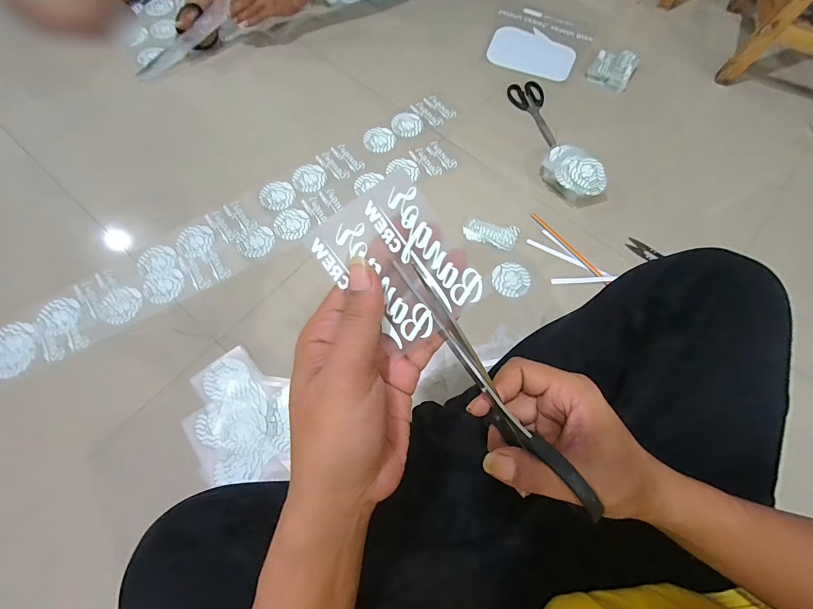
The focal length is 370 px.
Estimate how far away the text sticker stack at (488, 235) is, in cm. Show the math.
Opposite edges: (462, 229), (517, 240)
True size ≈ 10.7 cm
Apparent size = √((517 − 462)² + (240 − 229)²) = 56 px
Depth = focal length × true size ÷ apparent size = 370 × 10.7 ÷ 56 = 70.7 cm
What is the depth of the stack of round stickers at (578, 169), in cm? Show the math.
Opposite edges: (540, 173), (606, 173)
True size ≈ 13.0 cm
Apparent size = 606 − 540 = 66 px
Depth = focal length × true size ÷ apparent size = 370 × 13.0 ÷ 66 = 72.9 cm
